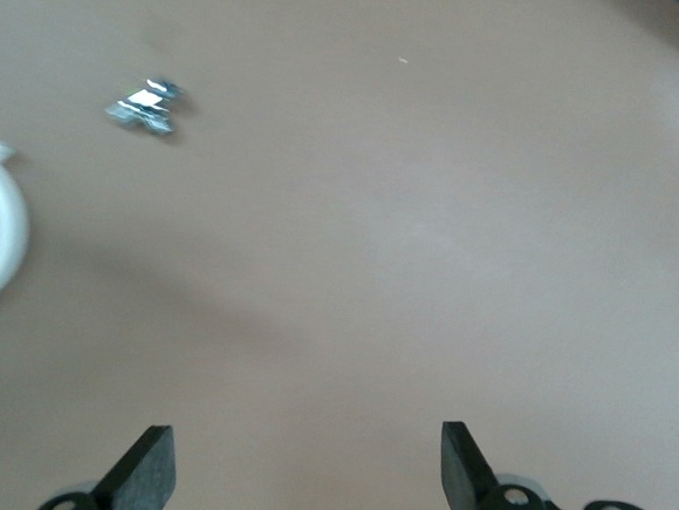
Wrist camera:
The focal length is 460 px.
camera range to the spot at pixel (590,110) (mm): 453
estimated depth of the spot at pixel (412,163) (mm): 435
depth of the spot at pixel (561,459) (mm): 488
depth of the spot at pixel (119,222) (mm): 407
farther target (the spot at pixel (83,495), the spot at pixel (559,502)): spot at pixel (559,502)
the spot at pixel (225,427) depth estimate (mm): 437
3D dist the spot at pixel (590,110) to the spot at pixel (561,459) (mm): 368
